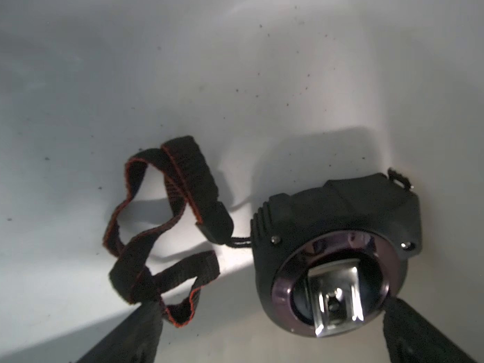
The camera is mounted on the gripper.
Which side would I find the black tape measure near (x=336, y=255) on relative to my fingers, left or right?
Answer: The lateral correction needed for the black tape measure near (x=336, y=255) is to the right.
